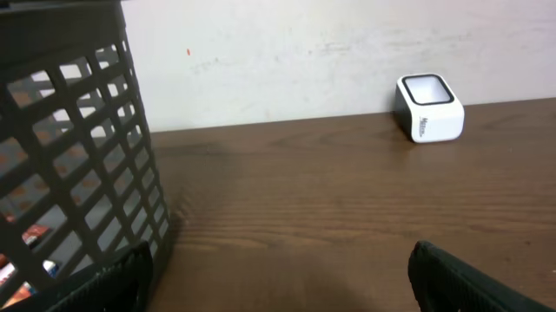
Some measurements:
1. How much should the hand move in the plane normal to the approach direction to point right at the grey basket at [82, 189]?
13.1 centimetres to the left, 3.0 centimetres down.
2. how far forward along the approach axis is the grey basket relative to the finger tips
~8.6 centimetres.
